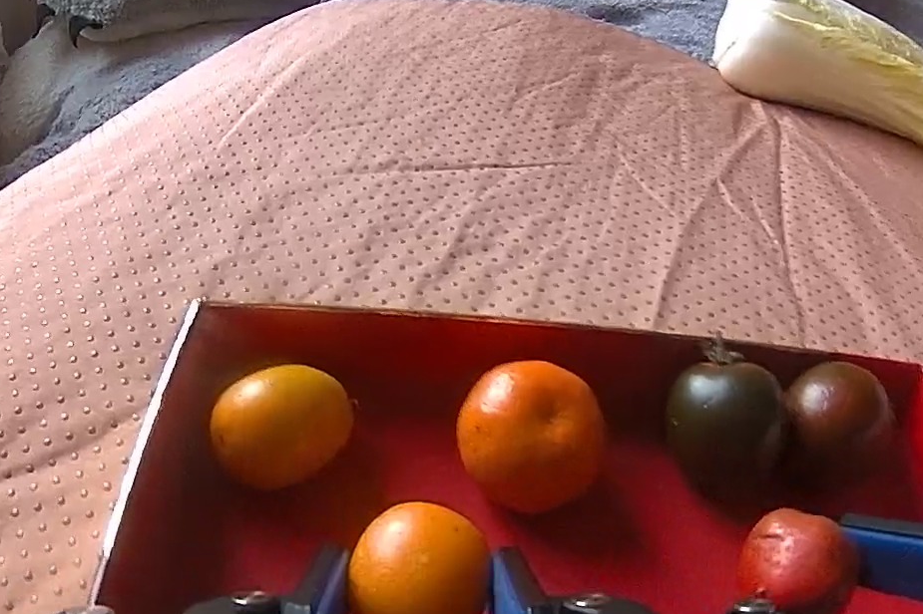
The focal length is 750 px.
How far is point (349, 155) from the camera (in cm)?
31.3
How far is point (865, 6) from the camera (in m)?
0.665
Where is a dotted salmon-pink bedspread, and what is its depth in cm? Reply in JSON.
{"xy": [423, 165], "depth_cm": 31.4}
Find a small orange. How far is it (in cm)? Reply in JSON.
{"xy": [418, 579], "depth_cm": 14.3}
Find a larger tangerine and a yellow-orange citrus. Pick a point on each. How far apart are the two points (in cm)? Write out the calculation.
Larger tangerine: pixel (530, 437), depth ~ 18.6 cm
Yellow-orange citrus: pixel (280, 427), depth ~ 18.6 cm
Offset in the image plane ~ 6.3 cm
Depth offset = 18.6 - 18.6 = 0.0 cm
Distance = sqrt(offset in the image plane**2 + depth offset**2) = sqrt(6.3**2 + 0.0**2) = 6.3 cm
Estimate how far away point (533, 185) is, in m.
0.315
